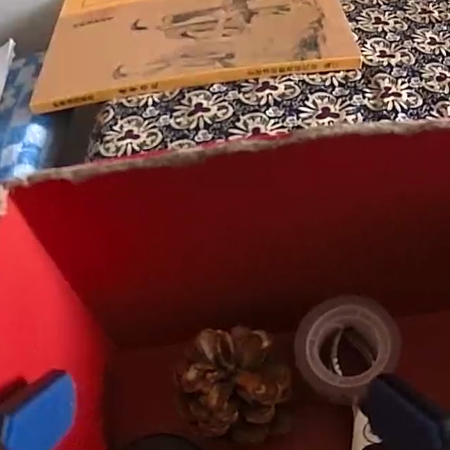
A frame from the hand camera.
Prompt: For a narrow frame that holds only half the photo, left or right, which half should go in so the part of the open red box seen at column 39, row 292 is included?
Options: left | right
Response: left

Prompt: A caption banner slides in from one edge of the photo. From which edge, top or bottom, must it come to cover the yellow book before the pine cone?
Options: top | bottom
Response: top

